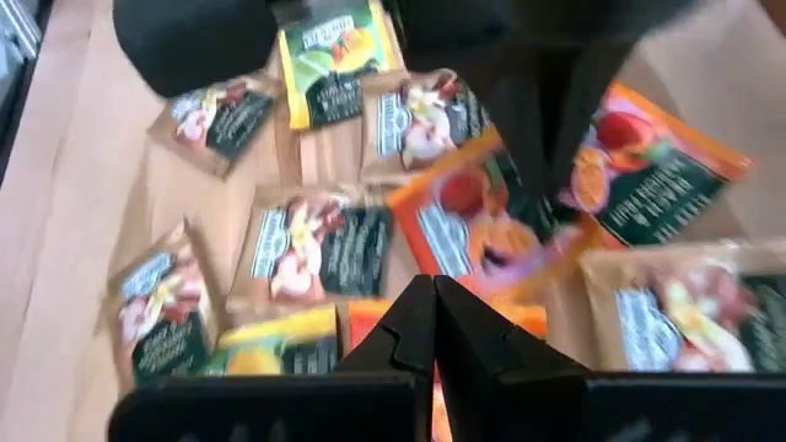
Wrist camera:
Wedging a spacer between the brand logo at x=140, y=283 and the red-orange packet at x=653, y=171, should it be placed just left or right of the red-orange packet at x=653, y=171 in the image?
left
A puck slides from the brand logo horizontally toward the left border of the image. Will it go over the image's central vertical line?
no
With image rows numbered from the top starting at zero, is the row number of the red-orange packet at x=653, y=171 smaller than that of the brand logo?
yes
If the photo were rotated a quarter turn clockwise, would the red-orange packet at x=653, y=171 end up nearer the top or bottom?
bottom
